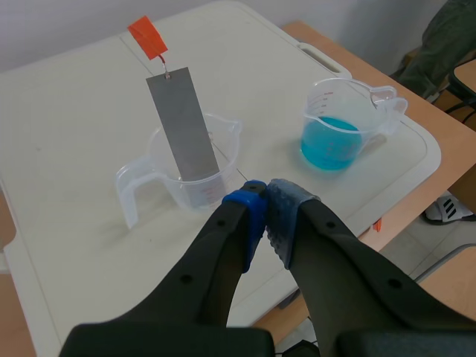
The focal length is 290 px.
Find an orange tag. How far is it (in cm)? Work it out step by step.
Location: (143, 30)
Opposite edges: (138, 44), (157, 31)
Size in pixels = sqrt((157 - 138)^2 + (44 - 31)^2) = 23 px
Real size ≈ 2.0 cm
Distance from the camera = focal length * real size / size in pixels = 290 * 2.0 / 23 = 25.2 cm
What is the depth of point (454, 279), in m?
0.527
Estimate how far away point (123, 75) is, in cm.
48.6
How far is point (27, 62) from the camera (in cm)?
59.8
